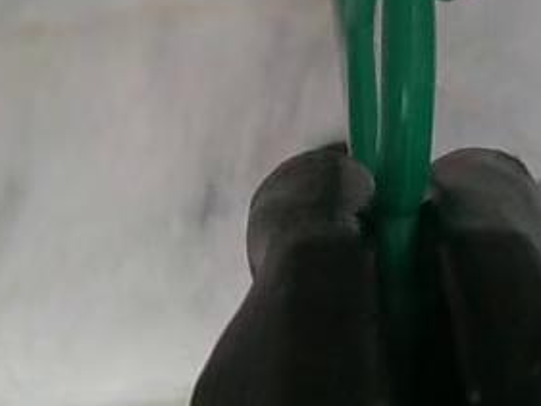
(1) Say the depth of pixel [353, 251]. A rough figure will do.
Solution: 7 centimetres
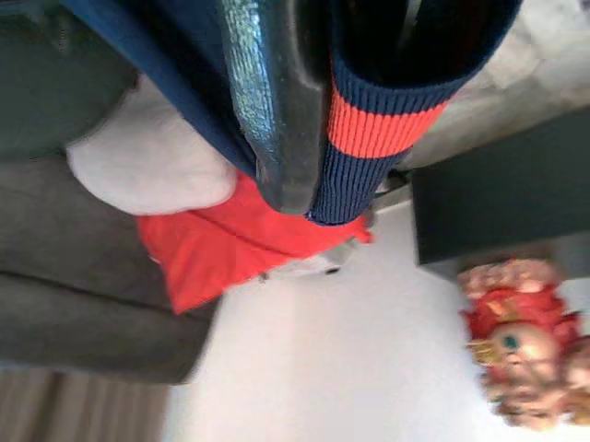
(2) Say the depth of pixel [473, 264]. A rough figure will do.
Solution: 102 centimetres
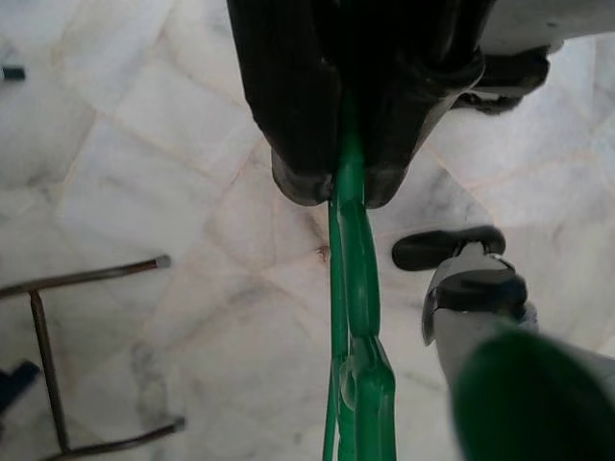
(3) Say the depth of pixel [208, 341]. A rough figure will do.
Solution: 78 centimetres
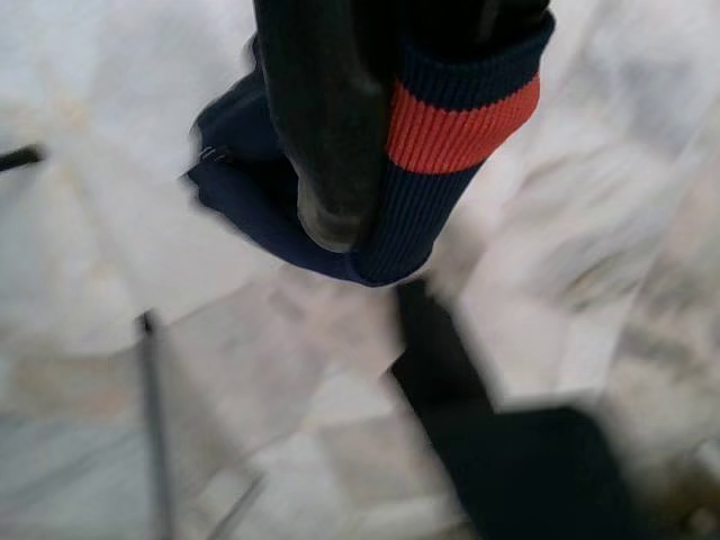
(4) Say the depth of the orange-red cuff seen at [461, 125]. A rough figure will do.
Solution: 6 centimetres
